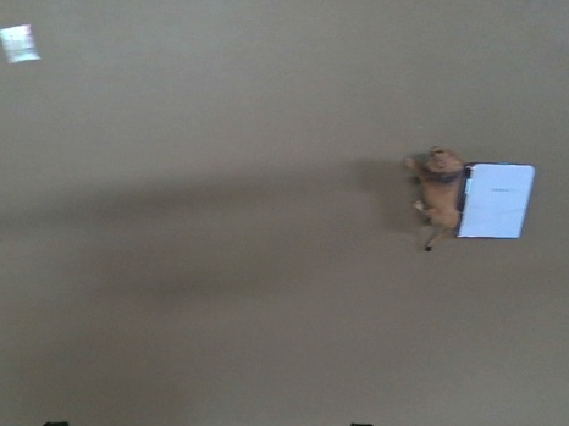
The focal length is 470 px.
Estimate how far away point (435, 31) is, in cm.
47.5
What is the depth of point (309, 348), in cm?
57.1
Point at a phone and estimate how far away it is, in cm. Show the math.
Pixel: (496, 188)
Edge pixels: (493, 237), (498, 164)
Apparent size = sqrt((498 - 493)^2 + (237 - 164)^2) = 73 px
Physical size ≈ 8.4 cm
Distance = focal length * physical size / apparent size = 470 * 8.4 / 73 = 54.1 cm
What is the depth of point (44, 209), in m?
0.477
